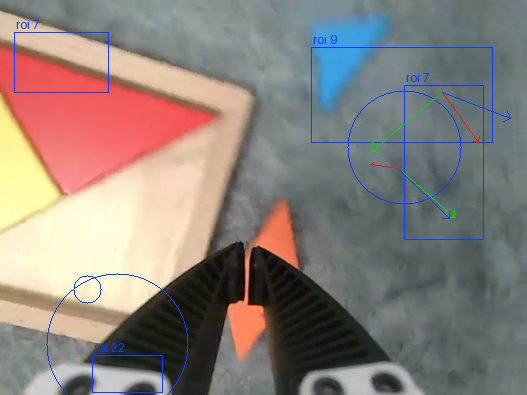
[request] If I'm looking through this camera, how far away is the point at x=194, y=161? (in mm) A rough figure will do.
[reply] 165 mm
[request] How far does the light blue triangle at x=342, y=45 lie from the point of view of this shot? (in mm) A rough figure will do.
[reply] 163 mm
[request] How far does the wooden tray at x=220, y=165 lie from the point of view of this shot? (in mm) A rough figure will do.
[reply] 160 mm
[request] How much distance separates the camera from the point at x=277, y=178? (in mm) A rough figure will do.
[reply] 173 mm
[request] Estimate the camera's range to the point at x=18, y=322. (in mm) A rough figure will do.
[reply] 163 mm
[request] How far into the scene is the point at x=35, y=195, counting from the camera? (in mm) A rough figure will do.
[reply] 159 mm
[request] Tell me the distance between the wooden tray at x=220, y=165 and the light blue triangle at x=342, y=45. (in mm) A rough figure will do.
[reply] 74 mm
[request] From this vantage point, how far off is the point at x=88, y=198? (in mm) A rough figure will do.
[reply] 165 mm
